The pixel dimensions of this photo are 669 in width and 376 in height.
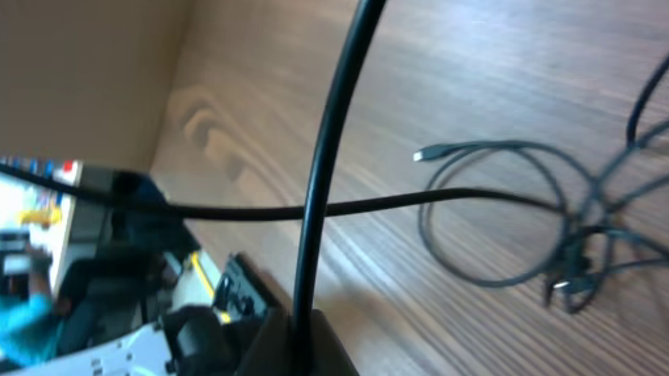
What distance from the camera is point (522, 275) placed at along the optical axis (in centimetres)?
35.2

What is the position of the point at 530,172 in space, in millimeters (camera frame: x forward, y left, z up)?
(350, -154, 12)

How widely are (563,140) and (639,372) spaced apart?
16.3cm

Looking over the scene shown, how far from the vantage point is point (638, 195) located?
30.2cm

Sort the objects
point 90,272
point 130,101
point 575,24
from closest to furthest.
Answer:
1. point 575,24
2. point 130,101
3. point 90,272

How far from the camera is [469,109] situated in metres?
0.388

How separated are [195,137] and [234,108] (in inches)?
5.45

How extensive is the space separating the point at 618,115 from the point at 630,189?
0.053 meters

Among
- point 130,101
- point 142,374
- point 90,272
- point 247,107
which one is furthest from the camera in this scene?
point 90,272

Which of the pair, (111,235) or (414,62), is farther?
(111,235)

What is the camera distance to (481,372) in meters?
0.373

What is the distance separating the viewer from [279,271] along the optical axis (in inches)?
22.50

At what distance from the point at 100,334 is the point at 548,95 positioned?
2491 millimetres

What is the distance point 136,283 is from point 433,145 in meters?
2.372

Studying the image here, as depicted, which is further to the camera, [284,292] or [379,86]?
[284,292]

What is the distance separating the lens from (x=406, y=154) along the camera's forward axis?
433 mm

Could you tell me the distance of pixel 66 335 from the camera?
2.066 metres

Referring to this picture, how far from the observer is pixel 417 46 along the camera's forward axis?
0.429 m

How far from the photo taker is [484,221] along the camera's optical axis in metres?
0.376

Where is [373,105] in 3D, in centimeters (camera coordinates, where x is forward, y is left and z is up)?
(46.6, -4.2, 8.9)

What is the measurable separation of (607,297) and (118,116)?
2.724ft

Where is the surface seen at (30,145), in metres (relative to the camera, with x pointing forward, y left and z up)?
(0.748, 0.569, 0.079)
